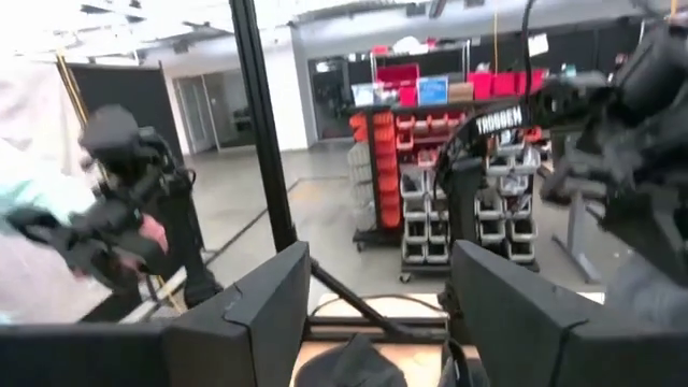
The scene depth at pixel (555, 122) is 0.42 m.
Of pixel (682, 100) and pixel (313, 220), the one nearer the lens is pixel (682, 100).
Along the camera's viewing axis, pixel (443, 237) is 2.52 m out.
Relative to the camera, pixel (378, 231) sits at a depth of 3.07 m.
The distance from the camera to pixel (32, 267) is 1.83 m.
The distance of pixel (32, 267) from pixel (313, 220) is about 2.36 m.
Looking through the camera, pixel (60, 285) is about 1.96 m away.
